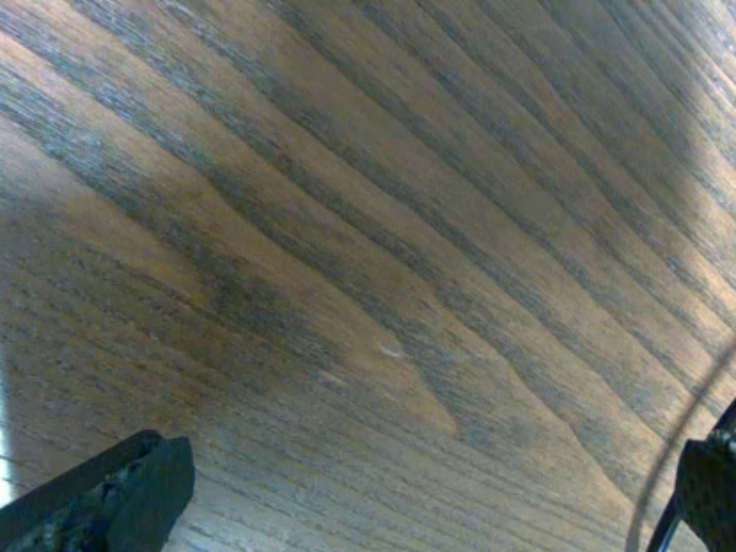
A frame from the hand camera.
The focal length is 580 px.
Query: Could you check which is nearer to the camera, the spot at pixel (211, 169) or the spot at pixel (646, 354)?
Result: The spot at pixel (211, 169), I think.
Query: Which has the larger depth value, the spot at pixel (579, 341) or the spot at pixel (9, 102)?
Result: That's the spot at pixel (579, 341).
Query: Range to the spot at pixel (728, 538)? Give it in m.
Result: Approximately 0.080 meters.
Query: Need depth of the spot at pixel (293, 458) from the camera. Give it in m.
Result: 0.119 meters, roughly.
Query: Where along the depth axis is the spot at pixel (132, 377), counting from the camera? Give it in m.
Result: 0.109 meters.
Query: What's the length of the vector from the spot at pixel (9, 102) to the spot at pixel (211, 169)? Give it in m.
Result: 0.031 meters
